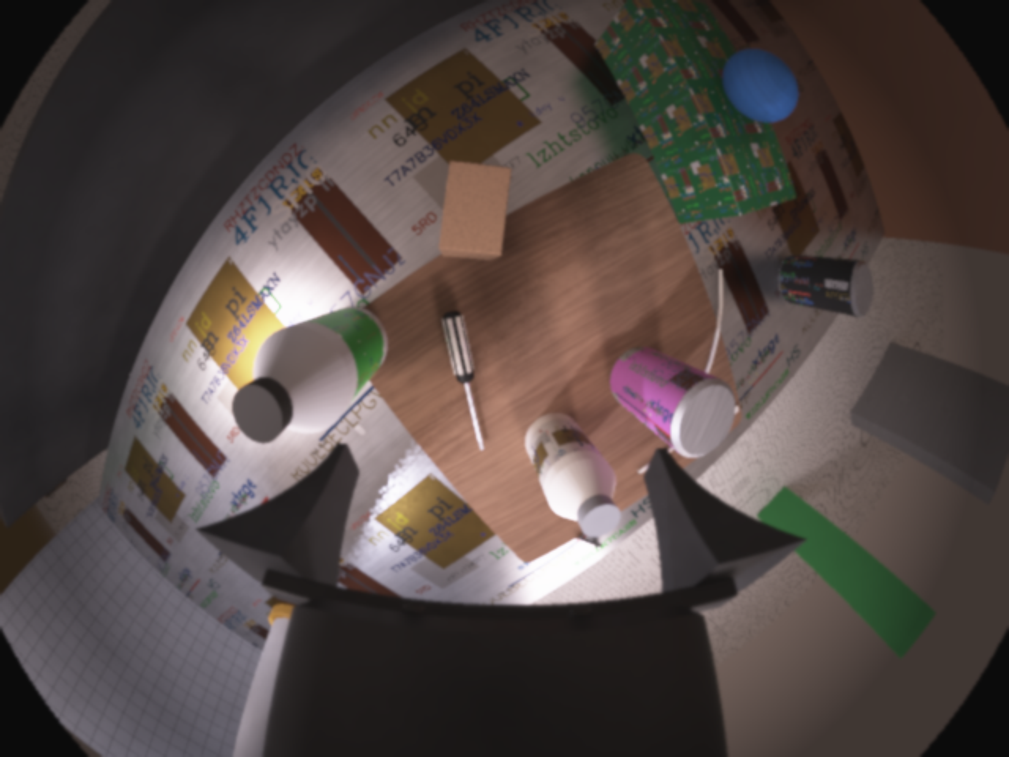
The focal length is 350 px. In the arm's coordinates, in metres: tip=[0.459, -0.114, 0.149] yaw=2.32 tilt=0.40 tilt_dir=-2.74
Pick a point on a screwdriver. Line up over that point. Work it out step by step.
Screwdriver: at (461, 358)
Going straight down, the gripper lands at: (470, 339)
Gap right in the image ≈ -0.009 m
Gap up in the image ≈ -0.013 m
Image right, in the arm's axes = (cos(yaw), sin(yaw)) = (cos(2.32), sin(2.32)) = (-0.681, 0.732)
Image up, in the arm's axes = (-sin(yaw), cos(yaw)) = (-0.732, -0.681)
Move = gap right × image right + gap up × image up = -0.009 × (-0.681, 0.732) + (-0.013) × (-0.732, -0.681) = (0.016, 0.002) m
New position = tip + move = (0.459, -0.114) + (0.016, 0.002) = (0.475, -0.112) m
Distance to move = √(0.016² + 0.002²) = 0.016 m
Lined up before moving (within 0.02 m)? 0.016 < 0.02, so yes
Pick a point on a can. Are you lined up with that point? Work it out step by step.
Can: at (673, 399)
Going straight down, the gripper lands at: (470, 339)
Gap right in the image ≈ 0.142 m
Gap up in the image ≈ -0.024 m
Image right, in the arm's axes = (cos(yaw), sin(yaw)) = (cos(2.32), sin(2.32)) = (-0.681, 0.732)
Image up, in the arm's axes = (-sin(yaw), cos(yaw)) = (-0.732, -0.681)
Move = gap right × image right + gap up × image up = 0.142 × (-0.681, 0.732) + (-0.024) × (-0.732, -0.681) = (-0.079, 0.120) m
New position = tip + move = (0.459, -0.114) + (-0.079, 0.120) = (0.380, 0.006) m
Distance to move = √((-0.079)² + 0.120²) = 0.144 m
Lined up (within 0.02 m)? 0.144 ≥ 0.02, so no
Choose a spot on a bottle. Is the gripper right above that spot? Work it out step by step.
Bottle: at (309, 374)
Going straight down, the gripper lands at: (470, 339)
Gap right in the image ≈ -0.092 m
Gap up in the image ≈ 0.010 m, ignoring height (the point only appears below the landing spot because of the viewpoint)
Image right, in the arm's axes = (cos(yaw), sin(yaw)) = (cos(2.32), sin(2.32)) = (-0.681, 0.732)
Image up, in the arm's axes = (-sin(yaw), cos(yaw)) = (-0.732, -0.681)
Move = gap right × image right + gap up × image up = -0.092 × (-0.681, 0.732) + 0.010 × (-0.732, -0.681) = (0.055, -0.074) m
New position = tip + move = (0.459, -0.114) + (0.055, -0.074) = (0.514, -0.188) m
Distance to move = √(0.055² + (-0.074)²) = 0.092 m
Lined up (within 0.02 m)? 0.092 ≥ 0.02, so no
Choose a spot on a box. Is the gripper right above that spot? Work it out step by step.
Box: at (475, 210)
Going straight down, the gripper lands at: (470, 339)
Gap right in the image ≈ -0.001 m
Gap up in the image ≈ 0.102 m
Image right, in the arm's axes = (cos(yaw), sin(yaw)) = (cos(2.32), sin(2.32)) = (-0.681, 0.732)
Image up, in the arm's axes = (-sin(yaw), cos(yaw)) = (-0.732, -0.681)
Move = gap right × image right + gap up × image up = -0.001 × (-0.681, 0.732) + 0.102 × (-0.732, -0.681) = (-0.074, -0.070) m
New position = tip + move = (0.459, -0.114) + (-0.074, -0.070) = (0.385, -0.184) m
Distance to move = √((-0.074)² + (-0.070)²) = 0.102 m
Lined up (within 0.02 m)? 0.102 ≥ 0.02, so no
